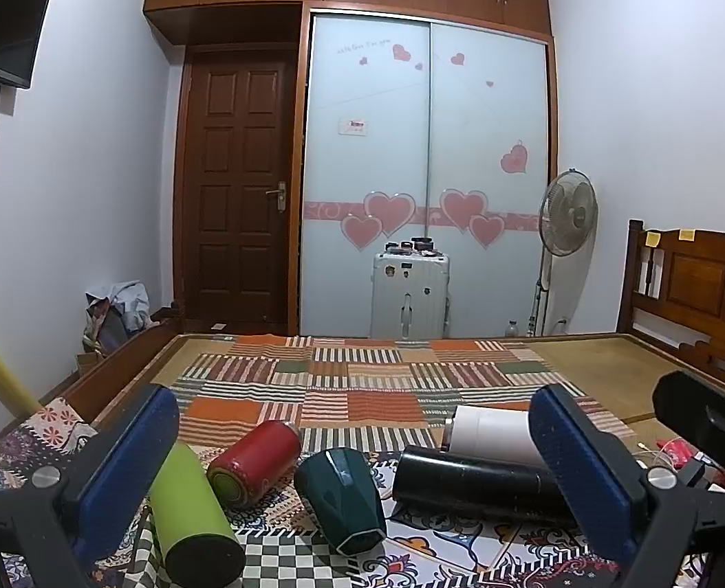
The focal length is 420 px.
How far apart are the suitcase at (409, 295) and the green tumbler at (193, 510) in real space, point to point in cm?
176.2 cm
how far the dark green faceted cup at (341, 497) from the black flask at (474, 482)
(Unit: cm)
12.4 cm
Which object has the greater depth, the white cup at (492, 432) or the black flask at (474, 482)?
the white cup
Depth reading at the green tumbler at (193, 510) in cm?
28.6 cm
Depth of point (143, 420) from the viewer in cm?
9.0 cm
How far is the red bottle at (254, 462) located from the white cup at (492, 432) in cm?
24.5 cm
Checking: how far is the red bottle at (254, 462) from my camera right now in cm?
38.6 cm
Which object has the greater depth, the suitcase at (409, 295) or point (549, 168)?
point (549, 168)
